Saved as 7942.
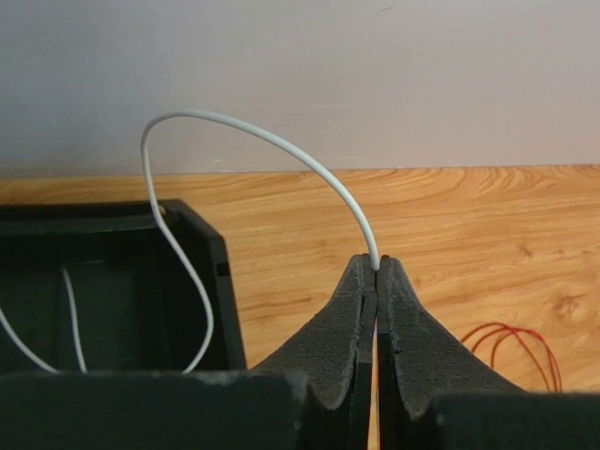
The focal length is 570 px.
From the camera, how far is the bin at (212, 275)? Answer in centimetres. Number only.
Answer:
29.1
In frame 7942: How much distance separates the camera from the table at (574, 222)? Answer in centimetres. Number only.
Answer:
59.0
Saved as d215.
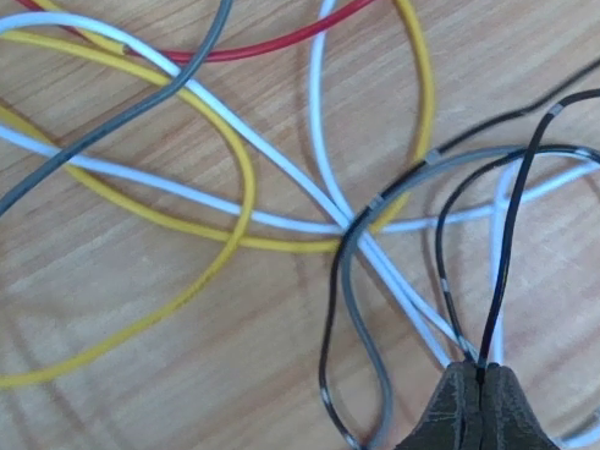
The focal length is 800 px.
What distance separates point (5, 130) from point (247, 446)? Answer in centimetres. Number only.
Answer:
7.4
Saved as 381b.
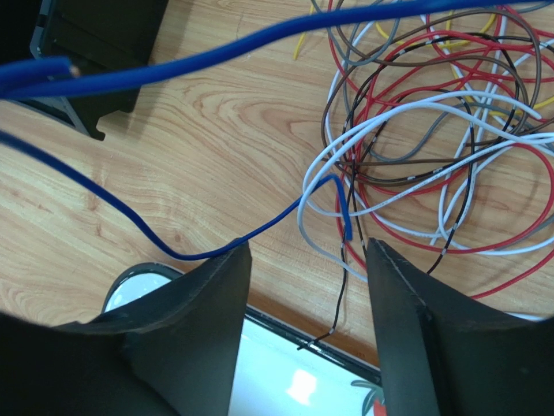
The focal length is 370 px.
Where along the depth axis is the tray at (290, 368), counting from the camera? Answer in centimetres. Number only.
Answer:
21.2
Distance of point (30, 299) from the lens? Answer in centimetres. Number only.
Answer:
33.1
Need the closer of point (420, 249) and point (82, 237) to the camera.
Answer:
point (420, 249)
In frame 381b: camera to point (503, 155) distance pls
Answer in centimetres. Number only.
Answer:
17.1
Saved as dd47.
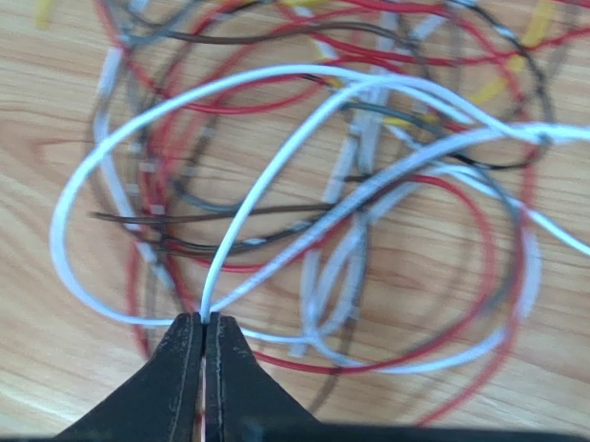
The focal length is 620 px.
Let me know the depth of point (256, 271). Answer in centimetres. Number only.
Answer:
18.3
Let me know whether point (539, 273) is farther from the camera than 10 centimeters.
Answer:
Yes.
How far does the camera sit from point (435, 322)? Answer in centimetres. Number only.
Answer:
17.4
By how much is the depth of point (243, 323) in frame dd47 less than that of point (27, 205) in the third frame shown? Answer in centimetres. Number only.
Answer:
16.0
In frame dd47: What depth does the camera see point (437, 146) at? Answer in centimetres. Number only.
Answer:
17.4
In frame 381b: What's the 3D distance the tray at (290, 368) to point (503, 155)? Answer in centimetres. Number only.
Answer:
16.1
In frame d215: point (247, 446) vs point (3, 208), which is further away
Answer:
point (247, 446)
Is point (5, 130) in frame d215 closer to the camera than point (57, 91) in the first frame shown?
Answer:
Yes.
